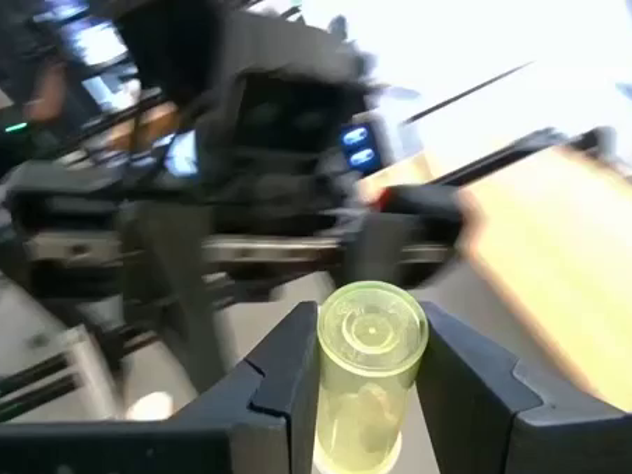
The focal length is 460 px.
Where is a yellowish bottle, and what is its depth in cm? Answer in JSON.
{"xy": [371, 320], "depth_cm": 9.1}
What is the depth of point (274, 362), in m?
0.07
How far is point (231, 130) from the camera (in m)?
0.17
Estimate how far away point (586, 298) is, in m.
0.45
